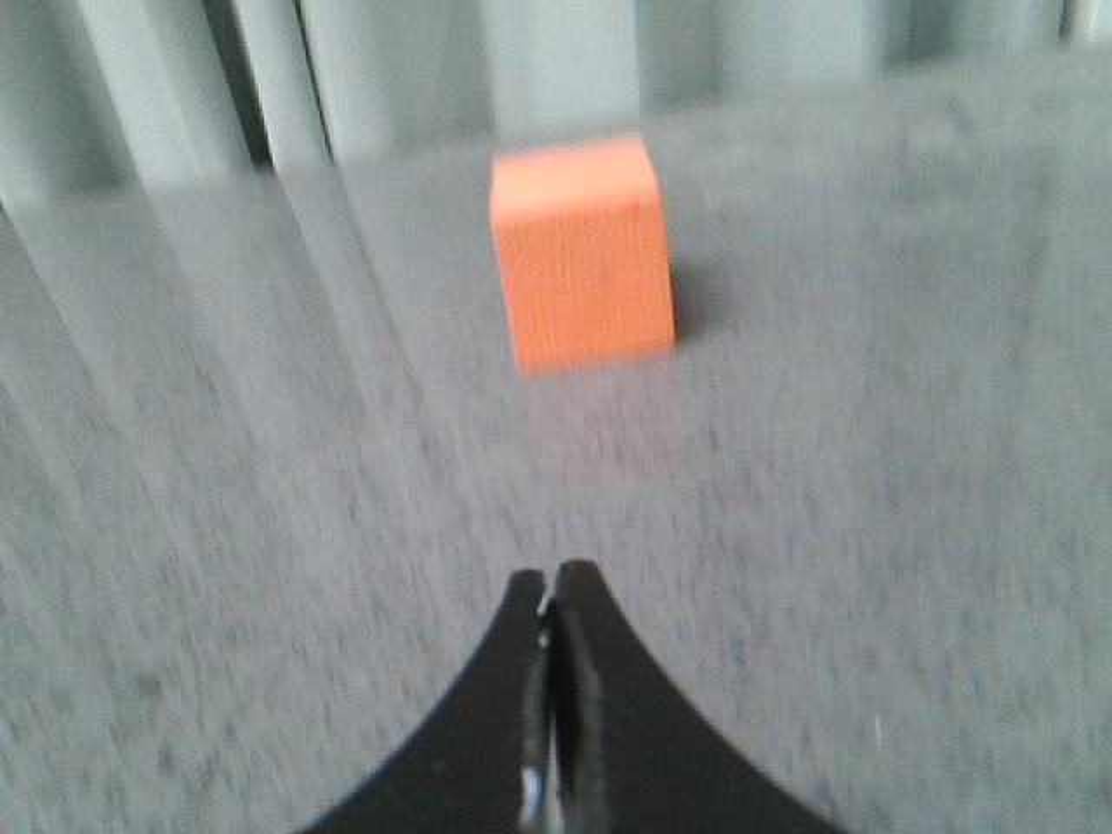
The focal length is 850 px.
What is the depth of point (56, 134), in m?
0.652
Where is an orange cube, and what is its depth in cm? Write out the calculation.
Location: (582, 251)
Opposite edges: (498, 267), (667, 242)
Size in pixels = √((667 − 498)² + (267 − 242)²) = 171 px
Real size ≈ 6.0 cm
Distance = focal length × real size / size in pixels = 850 × 6.0 / 171 = 29.8 cm
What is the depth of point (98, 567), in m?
0.257
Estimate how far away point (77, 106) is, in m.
0.655
